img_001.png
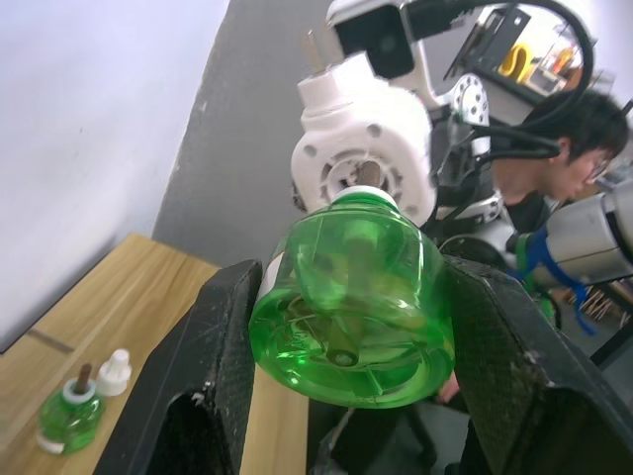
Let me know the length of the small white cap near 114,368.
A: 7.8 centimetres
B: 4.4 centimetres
B
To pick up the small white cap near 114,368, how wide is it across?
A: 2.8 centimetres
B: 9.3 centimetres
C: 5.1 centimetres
A
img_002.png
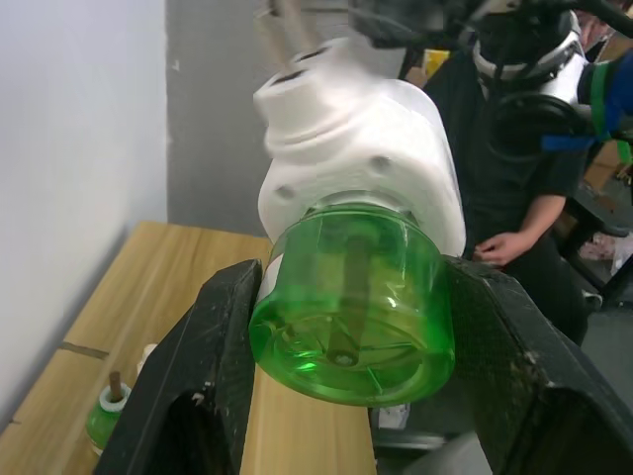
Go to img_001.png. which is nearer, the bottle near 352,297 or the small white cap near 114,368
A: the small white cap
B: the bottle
B
